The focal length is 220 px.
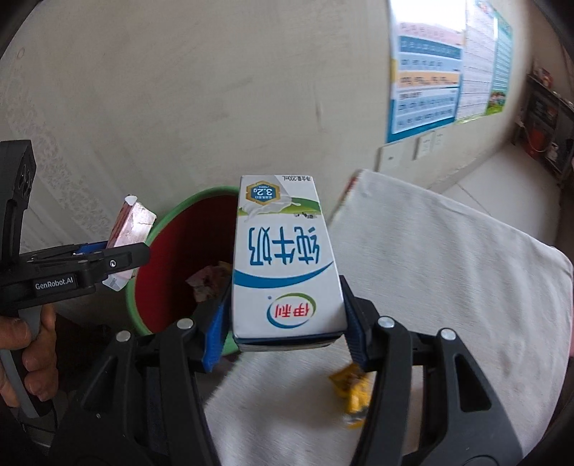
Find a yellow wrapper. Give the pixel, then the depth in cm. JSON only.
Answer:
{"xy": [353, 390], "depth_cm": 14.5}

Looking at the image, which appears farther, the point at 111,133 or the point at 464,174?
the point at 464,174

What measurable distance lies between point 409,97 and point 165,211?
62.5cm

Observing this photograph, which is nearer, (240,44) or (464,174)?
(240,44)

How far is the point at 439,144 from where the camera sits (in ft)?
2.040

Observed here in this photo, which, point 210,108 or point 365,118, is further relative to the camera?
point 365,118

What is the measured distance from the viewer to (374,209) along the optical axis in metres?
0.309

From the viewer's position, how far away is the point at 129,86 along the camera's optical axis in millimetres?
207

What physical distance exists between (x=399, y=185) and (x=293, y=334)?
0.328 m

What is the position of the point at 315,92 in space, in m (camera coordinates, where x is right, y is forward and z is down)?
(0.053, 0.344, -0.239)

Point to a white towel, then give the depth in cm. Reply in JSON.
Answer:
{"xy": [448, 269], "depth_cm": 23.0}

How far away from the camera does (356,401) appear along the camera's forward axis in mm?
135

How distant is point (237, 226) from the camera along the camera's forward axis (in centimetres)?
11.9

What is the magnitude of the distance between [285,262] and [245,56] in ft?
1.032

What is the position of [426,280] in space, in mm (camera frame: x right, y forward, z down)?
(174, 229, 69)

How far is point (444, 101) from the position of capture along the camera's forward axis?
48.0 cm

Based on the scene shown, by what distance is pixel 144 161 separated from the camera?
297 mm

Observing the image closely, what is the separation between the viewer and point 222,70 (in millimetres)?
258

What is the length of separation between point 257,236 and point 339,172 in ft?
1.452
